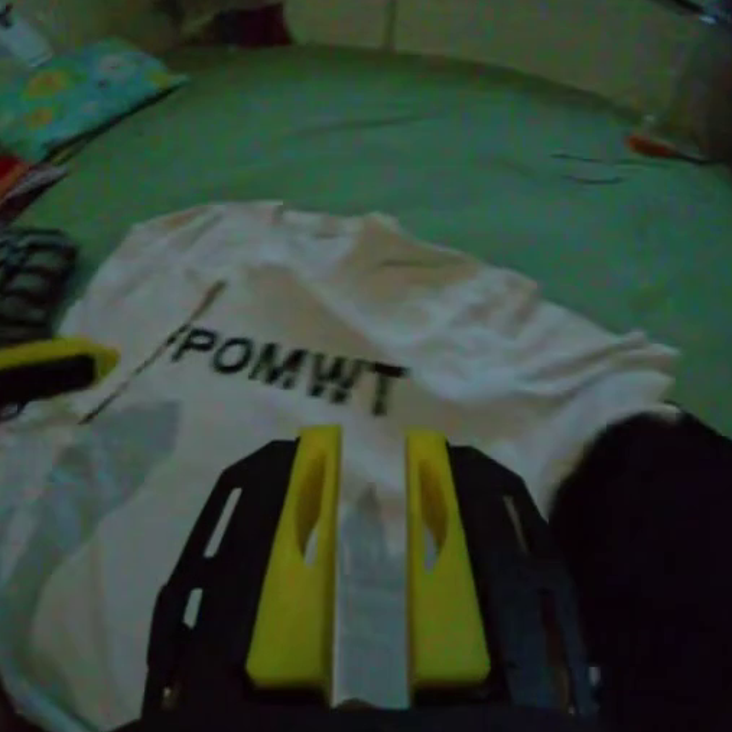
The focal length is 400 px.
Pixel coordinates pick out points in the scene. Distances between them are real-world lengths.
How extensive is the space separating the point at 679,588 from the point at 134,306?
27.02 inches

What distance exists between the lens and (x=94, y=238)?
25.46 inches

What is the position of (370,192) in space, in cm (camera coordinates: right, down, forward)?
(0.6, -30.0, 68.0)

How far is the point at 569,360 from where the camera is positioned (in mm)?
424

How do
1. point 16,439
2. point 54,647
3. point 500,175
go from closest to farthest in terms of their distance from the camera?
1. point 54,647
2. point 16,439
3. point 500,175

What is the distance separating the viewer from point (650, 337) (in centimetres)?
49.5

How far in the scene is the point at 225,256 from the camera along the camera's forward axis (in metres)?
0.561

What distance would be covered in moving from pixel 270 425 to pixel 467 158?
69.5 centimetres

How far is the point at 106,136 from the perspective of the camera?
1.003m

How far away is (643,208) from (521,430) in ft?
2.257

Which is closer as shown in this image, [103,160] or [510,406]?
[510,406]

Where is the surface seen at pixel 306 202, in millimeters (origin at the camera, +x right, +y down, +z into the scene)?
(-98, -273, 655)

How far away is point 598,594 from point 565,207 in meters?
0.681

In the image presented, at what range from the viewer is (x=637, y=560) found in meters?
0.238

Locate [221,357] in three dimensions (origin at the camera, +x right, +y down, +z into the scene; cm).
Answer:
(-17.0, -1.4, 46.5)

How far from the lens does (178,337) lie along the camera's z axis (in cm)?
48.8

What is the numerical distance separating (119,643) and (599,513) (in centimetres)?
45.6

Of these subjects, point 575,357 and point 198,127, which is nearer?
point 575,357

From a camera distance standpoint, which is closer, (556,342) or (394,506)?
(394,506)

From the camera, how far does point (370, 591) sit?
1.008ft

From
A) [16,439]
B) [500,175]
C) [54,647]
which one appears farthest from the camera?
[500,175]

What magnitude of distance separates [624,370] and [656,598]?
0.847 ft

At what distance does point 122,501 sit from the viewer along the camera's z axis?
371mm
